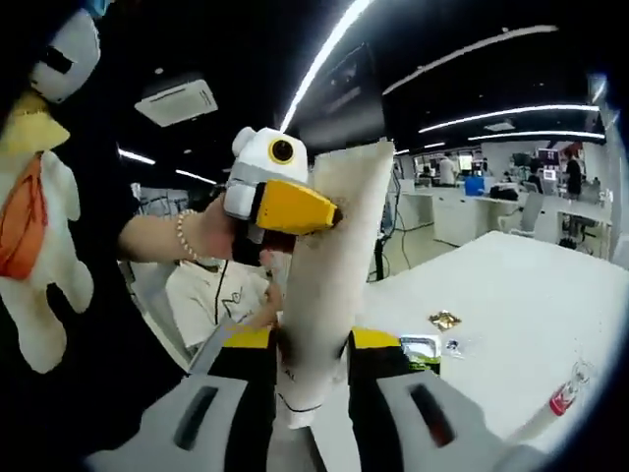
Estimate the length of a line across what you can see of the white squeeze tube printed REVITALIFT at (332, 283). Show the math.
Physical span ≈ 3.7 cm
Edge pixels: (289, 273), (363, 290)
Span in pixels = √((363 − 289)² + (290 − 273)²) = 76 px
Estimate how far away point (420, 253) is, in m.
2.524
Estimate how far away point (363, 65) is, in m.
0.454
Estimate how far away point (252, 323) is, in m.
0.695
